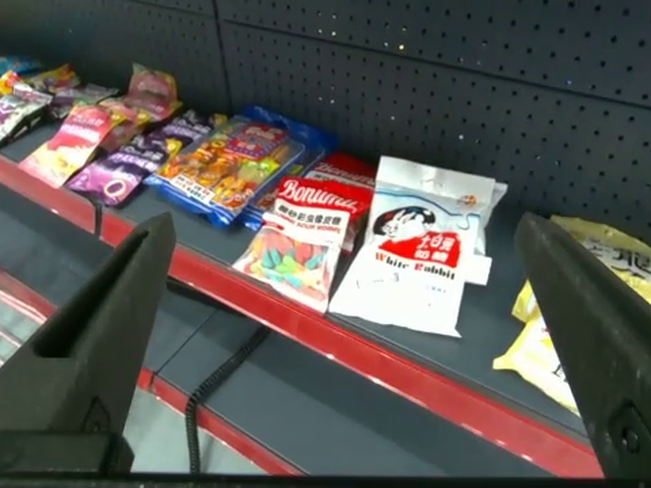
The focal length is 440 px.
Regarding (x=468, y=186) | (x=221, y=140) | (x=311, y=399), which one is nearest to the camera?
(x=468, y=186)

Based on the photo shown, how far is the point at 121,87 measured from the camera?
36.19 inches

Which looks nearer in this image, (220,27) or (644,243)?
(644,243)

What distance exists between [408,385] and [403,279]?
0.112m

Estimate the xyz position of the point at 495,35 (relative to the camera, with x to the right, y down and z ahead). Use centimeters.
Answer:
(19.5, -23.8, 51.6)

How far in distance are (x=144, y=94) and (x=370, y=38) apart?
0.486 meters

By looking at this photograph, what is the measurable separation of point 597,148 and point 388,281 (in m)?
0.299

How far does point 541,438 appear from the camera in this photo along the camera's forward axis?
0.427m

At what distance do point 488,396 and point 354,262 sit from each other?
0.648 ft

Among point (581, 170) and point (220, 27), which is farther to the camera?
point (220, 27)

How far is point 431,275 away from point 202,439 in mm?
628

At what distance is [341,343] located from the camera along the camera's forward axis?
0.496 meters

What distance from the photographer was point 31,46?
99.8 cm

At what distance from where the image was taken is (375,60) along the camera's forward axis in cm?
60.4

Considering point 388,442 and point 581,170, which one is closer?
point 581,170

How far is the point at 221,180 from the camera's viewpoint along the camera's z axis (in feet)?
2.017

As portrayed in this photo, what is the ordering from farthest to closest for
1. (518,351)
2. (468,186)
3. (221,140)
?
(221,140) > (468,186) > (518,351)

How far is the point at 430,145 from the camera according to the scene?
2.121 ft

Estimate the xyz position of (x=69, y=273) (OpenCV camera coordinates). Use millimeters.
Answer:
(-611, 70, 1046)

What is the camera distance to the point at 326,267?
0.518 metres

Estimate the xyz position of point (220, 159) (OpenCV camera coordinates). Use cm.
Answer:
(-15.3, -12.4, 65.0)

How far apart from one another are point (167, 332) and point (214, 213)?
18.33 inches

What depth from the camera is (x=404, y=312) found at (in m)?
0.486
